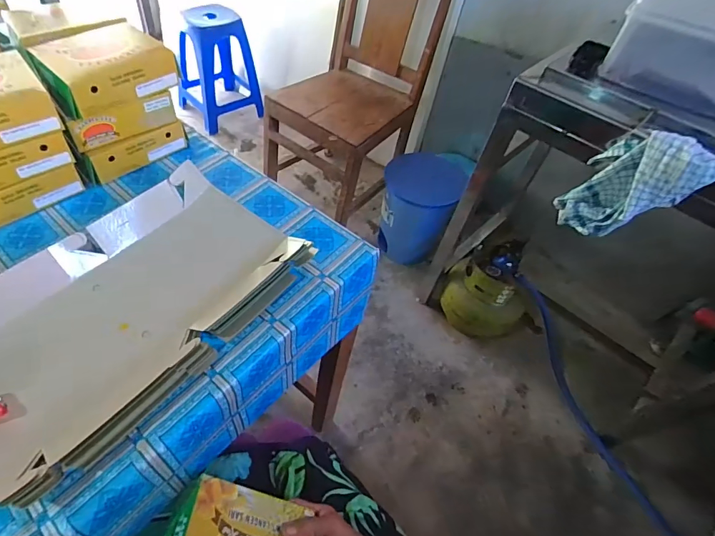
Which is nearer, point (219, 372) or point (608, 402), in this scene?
point (219, 372)

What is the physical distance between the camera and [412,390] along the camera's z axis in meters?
1.222

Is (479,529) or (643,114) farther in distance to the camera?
(479,529)

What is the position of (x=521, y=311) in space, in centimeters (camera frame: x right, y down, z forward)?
(47.7, 12.8, 126.2)

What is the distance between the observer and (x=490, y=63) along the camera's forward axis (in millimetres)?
1448

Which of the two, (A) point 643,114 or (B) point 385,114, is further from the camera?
(B) point 385,114

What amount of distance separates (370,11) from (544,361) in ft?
4.155

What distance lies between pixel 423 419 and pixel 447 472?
14.2 cm

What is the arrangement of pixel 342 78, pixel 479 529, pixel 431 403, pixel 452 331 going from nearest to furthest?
pixel 479 529, pixel 431 403, pixel 452 331, pixel 342 78

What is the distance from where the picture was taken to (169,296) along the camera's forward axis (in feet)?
1.593

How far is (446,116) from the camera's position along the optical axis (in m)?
1.670

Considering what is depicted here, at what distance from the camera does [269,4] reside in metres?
1.811

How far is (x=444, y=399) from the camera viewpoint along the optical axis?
1212mm

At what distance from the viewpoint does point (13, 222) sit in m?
0.513

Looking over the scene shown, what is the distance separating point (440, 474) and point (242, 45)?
184.3 cm

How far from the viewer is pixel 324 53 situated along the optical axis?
5.700ft

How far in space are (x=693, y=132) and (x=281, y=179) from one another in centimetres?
133.2

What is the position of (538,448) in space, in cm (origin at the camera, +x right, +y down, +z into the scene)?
(48.6, 49.5, 117.2)

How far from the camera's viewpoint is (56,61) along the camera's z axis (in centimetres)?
49.4

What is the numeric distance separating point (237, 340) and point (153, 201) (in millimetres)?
233

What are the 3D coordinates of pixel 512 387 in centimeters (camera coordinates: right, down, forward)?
(45.1, 35.6, 126.3)

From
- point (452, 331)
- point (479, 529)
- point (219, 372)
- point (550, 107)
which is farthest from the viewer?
point (452, 331)

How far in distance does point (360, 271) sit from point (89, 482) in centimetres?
38.2
